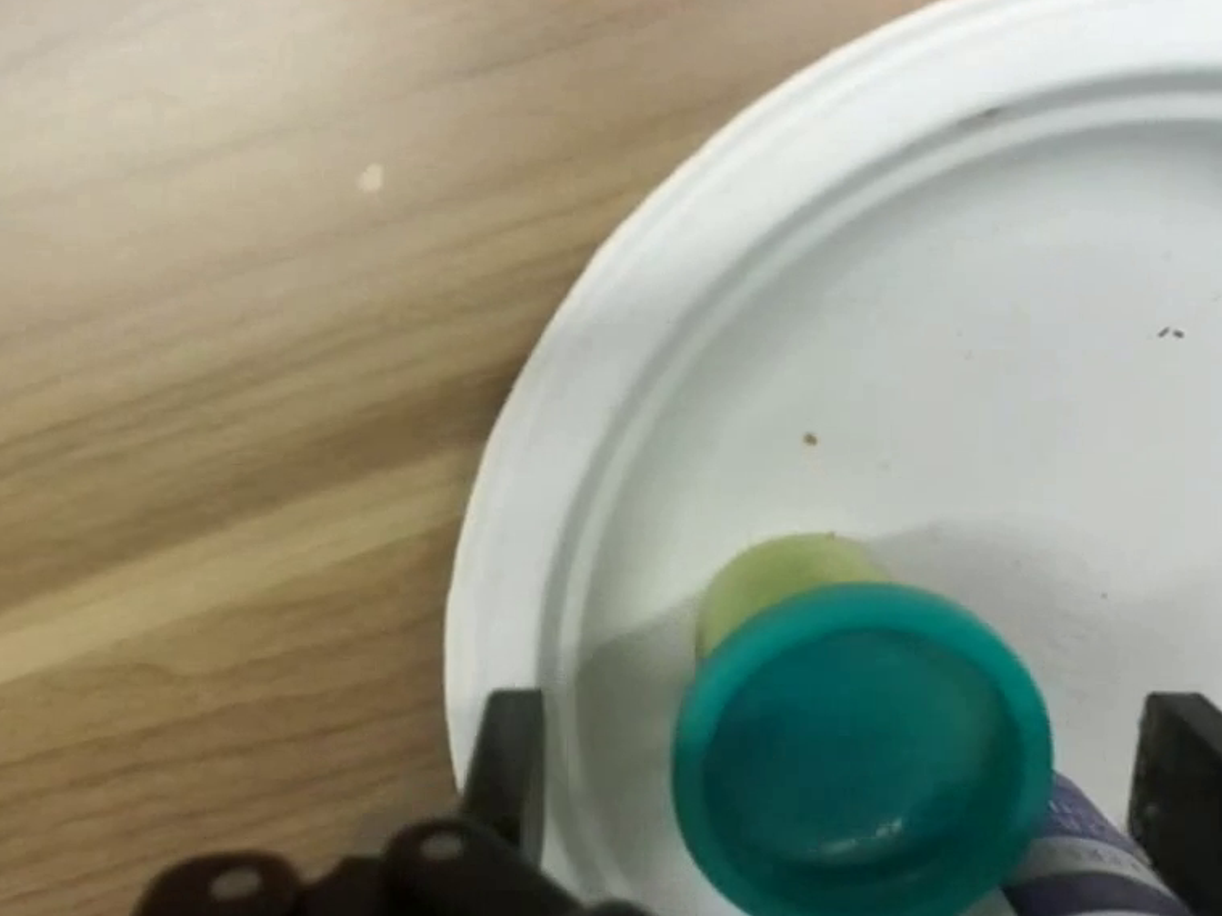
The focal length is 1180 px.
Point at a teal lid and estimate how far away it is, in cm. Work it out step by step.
Position in the image: (858, 763)
Endpoints: (694, 663), (1018, 861)
Size in the image = √((1018 − 694)² + (861 − 663)²) = 380 px
Actual size ≈ 5.2 cm
Distance = focal length × actual size / size in the image = 1180 × 5.2 / 380 = 16.1 cm
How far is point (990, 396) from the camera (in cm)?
19.5
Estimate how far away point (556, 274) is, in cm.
18.8
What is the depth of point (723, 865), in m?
0.16
